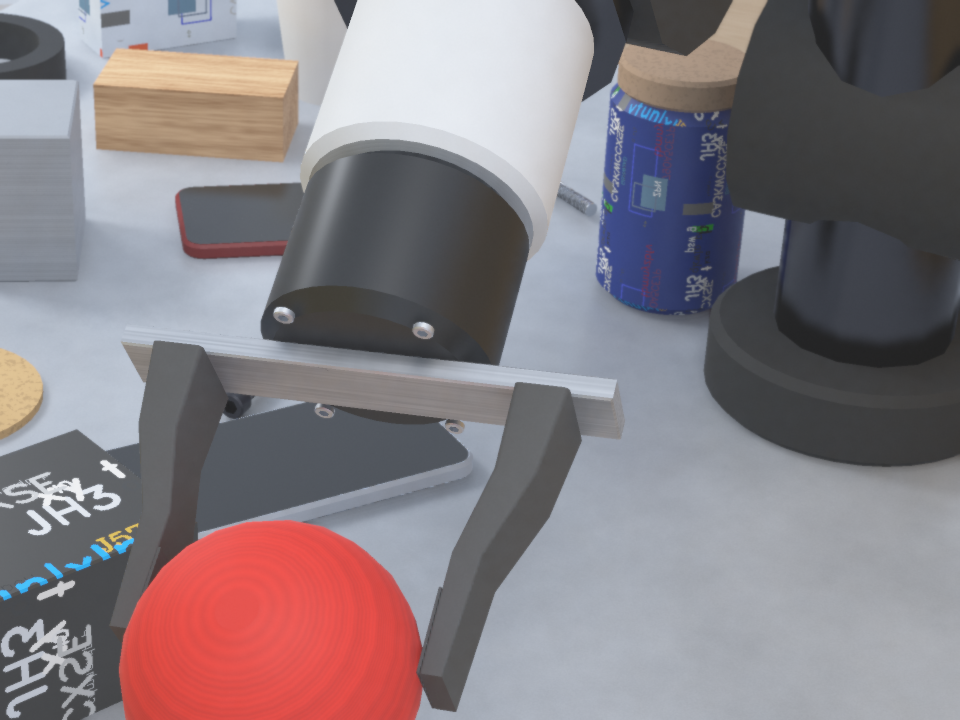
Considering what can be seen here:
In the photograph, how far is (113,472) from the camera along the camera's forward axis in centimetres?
73.4

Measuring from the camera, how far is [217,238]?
1.028 metres

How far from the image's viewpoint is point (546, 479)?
18.37 inches

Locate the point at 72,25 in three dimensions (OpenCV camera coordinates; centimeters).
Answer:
(-25.9, -21.2, 130.8)

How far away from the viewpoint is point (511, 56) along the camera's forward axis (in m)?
0.508

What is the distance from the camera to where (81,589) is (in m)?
0.686

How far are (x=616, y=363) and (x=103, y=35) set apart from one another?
0.464m

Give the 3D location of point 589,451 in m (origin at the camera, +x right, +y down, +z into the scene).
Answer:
(0.047, 0.039, 0.882)

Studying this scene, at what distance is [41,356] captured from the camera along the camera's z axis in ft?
3.059

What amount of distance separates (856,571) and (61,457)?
311 millimetres

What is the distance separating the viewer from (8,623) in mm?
670

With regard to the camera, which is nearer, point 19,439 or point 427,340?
point 427,340

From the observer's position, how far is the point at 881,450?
87.3cm

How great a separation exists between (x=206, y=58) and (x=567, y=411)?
0.737 m

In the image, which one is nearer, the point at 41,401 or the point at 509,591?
the point at 509,591

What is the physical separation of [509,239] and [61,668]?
0.280 metres
